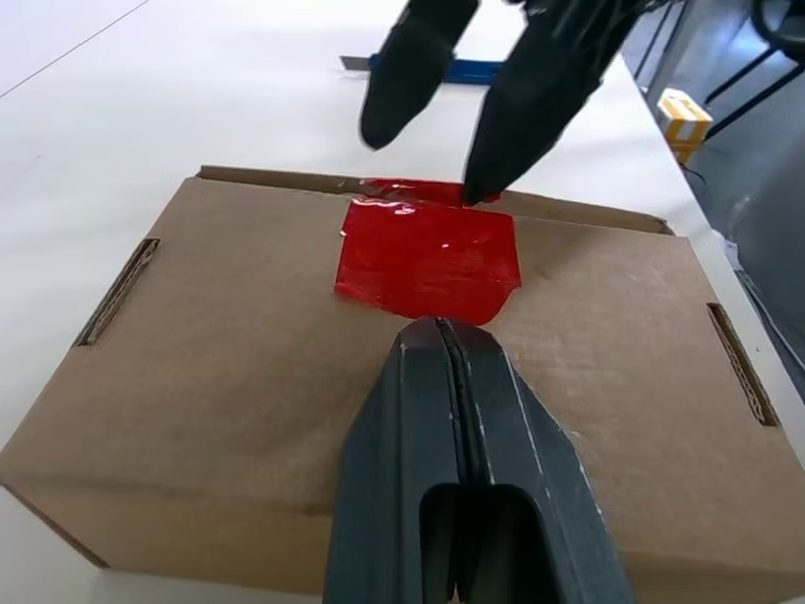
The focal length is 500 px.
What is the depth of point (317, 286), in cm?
11.1
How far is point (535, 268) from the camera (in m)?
0.122
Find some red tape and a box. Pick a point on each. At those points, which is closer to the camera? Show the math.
Red tape: pixel (418, 258), depth ≈ 11.8 cm
Box: pixel (177, 447), depth ≈ 8.3 cm
Depths: 8.3 < 11.8
Closer to the camera: box
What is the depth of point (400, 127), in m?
0.182
